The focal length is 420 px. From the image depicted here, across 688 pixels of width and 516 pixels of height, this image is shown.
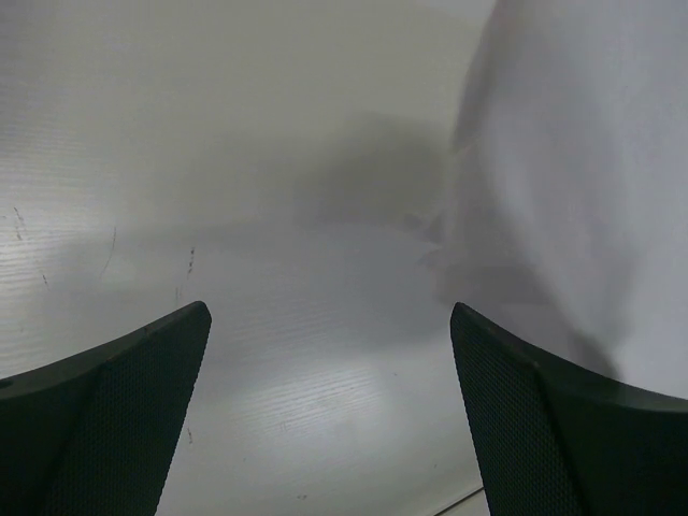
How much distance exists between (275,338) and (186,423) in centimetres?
9.2

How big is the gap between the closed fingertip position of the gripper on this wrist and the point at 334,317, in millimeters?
237

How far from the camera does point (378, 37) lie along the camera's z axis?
1.357ft

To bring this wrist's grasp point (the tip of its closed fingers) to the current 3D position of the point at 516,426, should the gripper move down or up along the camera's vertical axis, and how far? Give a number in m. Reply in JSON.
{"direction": "down", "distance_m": 0.019}

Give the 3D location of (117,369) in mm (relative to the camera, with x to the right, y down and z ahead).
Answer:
(-49, 23, 90)

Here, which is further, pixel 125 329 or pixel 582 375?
pixel 125 329

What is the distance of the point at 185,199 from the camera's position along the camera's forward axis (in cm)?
31.3

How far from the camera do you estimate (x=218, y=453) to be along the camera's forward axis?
1.070 feet

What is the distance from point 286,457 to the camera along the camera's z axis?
1.172ft

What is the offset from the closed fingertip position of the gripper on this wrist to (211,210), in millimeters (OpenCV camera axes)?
(-96, -56, 174)

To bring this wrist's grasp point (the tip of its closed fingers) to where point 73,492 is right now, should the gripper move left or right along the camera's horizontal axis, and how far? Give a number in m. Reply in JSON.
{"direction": "left", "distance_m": 0.044}

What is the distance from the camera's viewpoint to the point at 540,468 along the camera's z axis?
3.16 inches

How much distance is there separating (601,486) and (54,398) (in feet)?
0.293

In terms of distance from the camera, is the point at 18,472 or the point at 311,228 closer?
the point at 18,472

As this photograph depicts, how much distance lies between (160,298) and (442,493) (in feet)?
1.195

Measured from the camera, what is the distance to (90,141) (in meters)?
0.280

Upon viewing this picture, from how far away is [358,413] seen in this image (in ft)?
1.304

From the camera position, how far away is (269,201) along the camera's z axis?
34.9cm

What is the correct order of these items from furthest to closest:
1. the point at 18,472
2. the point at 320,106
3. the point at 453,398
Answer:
the point at 453,398, the point at 320,106, the point at 18,472

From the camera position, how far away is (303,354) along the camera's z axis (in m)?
0.366

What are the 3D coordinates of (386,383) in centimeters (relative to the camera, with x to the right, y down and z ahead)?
(4.2, 11.9, 41.6)

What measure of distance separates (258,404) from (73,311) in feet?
0.503

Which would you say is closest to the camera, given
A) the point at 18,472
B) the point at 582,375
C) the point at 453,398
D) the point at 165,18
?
the point at 18,472

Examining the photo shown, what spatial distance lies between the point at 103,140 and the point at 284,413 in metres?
0.250

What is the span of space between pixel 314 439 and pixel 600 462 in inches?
13.43

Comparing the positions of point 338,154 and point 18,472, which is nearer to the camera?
point 18,472

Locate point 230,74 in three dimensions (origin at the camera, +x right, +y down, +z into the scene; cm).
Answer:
(-9.0, -14.8, 33.3)
